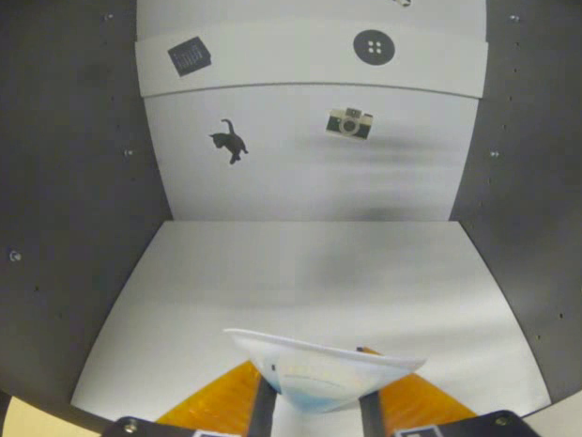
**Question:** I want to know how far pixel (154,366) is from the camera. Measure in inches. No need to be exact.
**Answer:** 7 inches.

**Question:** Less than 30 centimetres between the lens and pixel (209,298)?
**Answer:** Yep.

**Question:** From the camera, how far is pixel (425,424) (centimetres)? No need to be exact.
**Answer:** 7 centimetres.

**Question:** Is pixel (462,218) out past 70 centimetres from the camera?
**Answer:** Nope.

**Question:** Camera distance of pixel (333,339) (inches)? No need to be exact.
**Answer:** 8 inches.

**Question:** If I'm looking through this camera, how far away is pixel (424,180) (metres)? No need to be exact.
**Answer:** 0.31 metres.

